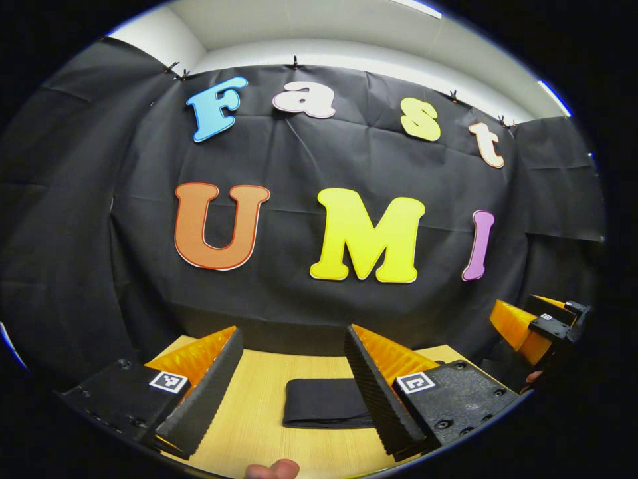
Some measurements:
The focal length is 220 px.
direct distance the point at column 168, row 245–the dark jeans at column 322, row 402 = 679 millimetres
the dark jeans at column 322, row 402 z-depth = 376 millimetres
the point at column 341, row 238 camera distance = 577 millimetres
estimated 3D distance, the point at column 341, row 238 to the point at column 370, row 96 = 589 millimetres
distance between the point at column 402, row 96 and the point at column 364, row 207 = 560 millimetres
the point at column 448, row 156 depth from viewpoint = 630 millimetres
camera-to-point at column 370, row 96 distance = 579 millimetres
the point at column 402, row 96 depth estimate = 593 millimetres
